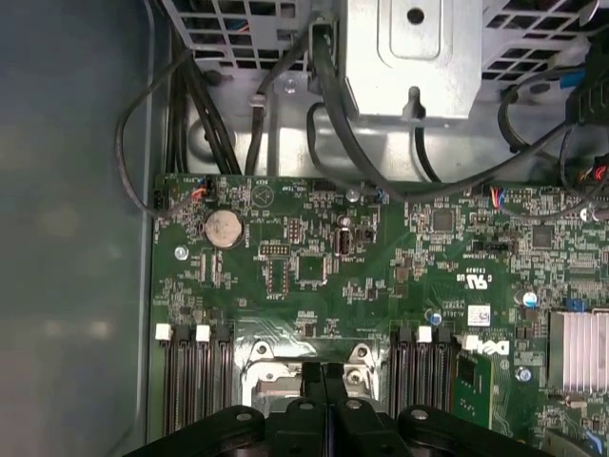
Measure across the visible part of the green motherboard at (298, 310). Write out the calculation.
True size ≈ 22.7 cm
Edge pixels: (151, 305), (552, 320)
Size in the image = sqrt((552 - 151)^2 + (320 - 305)^2) = 401 px
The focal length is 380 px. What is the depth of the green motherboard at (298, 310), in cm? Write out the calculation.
Depth = focal length * true size / size in the image = 380 * 22.7 / 401 = 21.5 cm
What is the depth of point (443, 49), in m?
0.131
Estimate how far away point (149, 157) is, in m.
0.205
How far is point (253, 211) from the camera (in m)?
0.211
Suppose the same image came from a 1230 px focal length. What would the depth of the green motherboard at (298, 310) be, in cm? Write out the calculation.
Depth = focal length * true size / size in the image = 1230 * 22.7 / 401 = 69.6 cm
